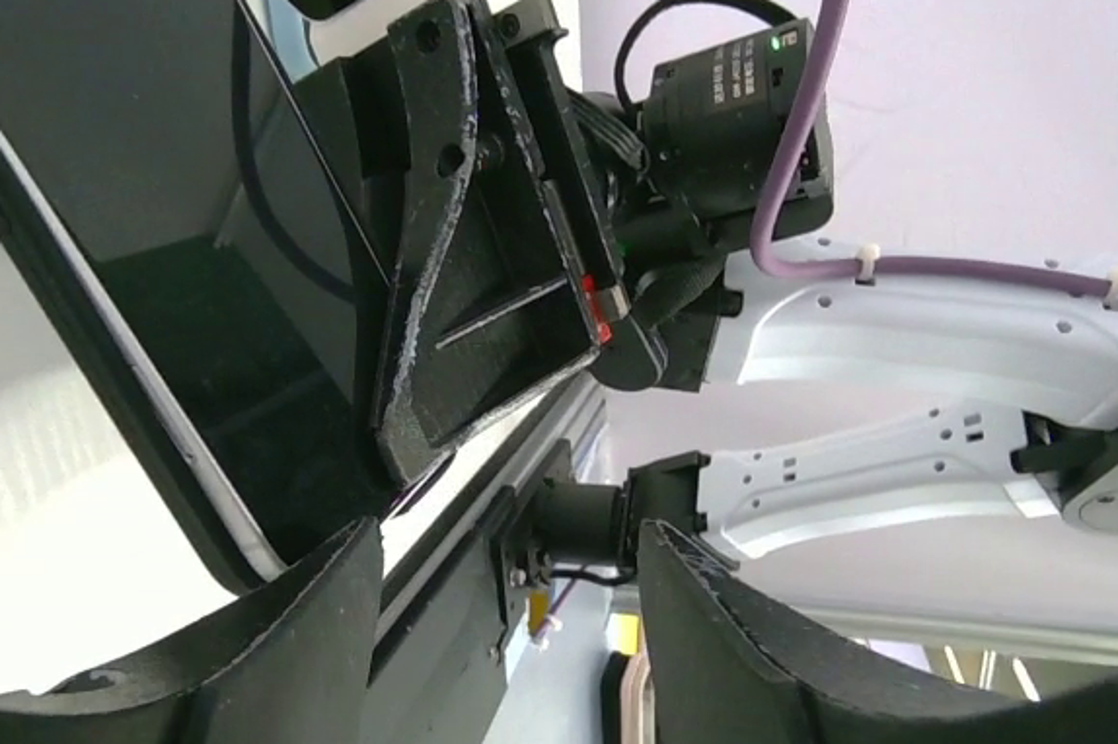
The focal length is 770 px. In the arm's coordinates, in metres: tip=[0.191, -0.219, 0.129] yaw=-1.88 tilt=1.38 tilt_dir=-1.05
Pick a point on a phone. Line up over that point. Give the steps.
Phone: at (111, 111)
Spot straight below the gripper: (37, 508)
Offset right in the image ≈ -0.032 m (measured parallel to the ground, though from here the point appears right of the landing spot)
Offset up in the image ≈ 0.076 m
Image right, in the arm's axes = (cos(yaw), sin(yaw)) = (cos(-1.88), sin(-1.88)) = (-0.304, -0.953)
Image up, in the arm's axes = (-sin(yaw), cos(yaw)) = (0.953, -0.304)
Move = offset right * image right + offset up * image up = -0.032 * (-0.304, -0.953) + 0.076 * (0.953, -0.304) = (0.082, 0.007) m
New position = tip + move = (0.191, -0.219) + (0.082, 0.007) = (0.273, -0.212) m
Distance to move = sqrt(0.082^2 + 0.007^2) = 0.082 m
Lined up before moving (within 0.02 m)? 0.082 >= 0.02, so no
